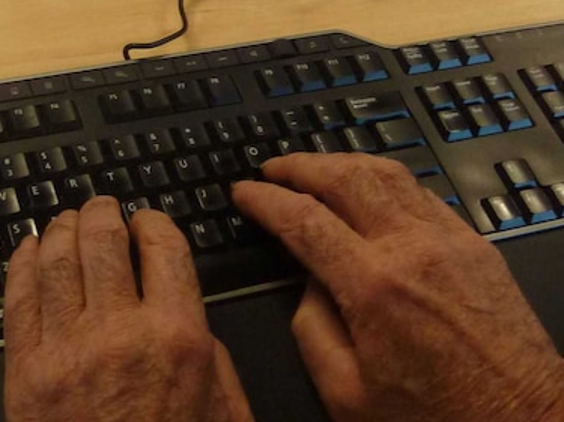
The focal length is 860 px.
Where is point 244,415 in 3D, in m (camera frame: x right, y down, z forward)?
(-0.02, 0.10, 0.44)

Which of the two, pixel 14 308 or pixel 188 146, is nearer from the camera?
pixel 14 308

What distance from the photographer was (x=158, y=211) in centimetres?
49

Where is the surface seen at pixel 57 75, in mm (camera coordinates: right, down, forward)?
(-140, -85, 531)

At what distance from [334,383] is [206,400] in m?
0.07

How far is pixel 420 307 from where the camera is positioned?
1.56ft

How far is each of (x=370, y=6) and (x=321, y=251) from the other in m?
0.26

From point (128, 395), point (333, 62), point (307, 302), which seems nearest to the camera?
point (128, 395)

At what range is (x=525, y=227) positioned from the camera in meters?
0.55

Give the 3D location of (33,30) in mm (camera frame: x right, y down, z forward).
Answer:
(-171, -125, 584)

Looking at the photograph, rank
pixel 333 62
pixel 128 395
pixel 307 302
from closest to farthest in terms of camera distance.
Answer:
pixel 128 395
pixel 307 302
pixel 333 62

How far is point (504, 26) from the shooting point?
0.68m

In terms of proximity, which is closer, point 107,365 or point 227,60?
point 107,365

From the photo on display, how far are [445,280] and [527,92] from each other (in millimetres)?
178

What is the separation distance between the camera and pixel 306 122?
0.55m

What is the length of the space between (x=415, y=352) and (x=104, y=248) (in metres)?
0.17

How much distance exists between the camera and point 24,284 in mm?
436

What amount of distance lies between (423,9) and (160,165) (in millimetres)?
274

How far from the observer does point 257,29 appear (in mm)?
634

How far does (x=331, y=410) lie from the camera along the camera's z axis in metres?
0.46

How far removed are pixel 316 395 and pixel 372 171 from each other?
14 centimetres

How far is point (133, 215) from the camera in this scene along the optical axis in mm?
481

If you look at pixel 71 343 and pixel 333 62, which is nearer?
pixel 71 343
